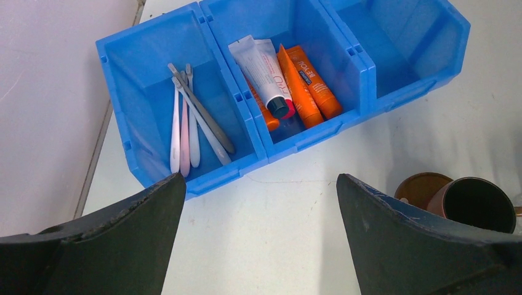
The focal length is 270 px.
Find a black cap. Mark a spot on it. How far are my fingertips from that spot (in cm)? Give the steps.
Where the fingertips would meet: pixel (260, 181), depth: about 14.9 cm
Black cap: pixel (277, 107), depth: about 36.6 cm
Forward = object depth - fingertip depth = 36.6 - 14.9 = 21.7 cm
Right of the fingertips: about 2.2 cm
Down from the fingertips: about -7.4 cm
Straight-line distance = sqrt(forward^2 + right^2 + down^2) = sqrt(21.7^2 + 2.2^2 + (-7.4)^2) = 23.0 cm
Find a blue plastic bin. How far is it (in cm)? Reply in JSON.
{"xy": [173, 39], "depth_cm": 41.0}
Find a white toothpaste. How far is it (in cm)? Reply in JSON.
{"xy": [245, 52], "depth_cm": 43.3}
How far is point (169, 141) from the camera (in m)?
0.425
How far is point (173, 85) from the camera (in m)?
0.459
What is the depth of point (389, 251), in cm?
8.9
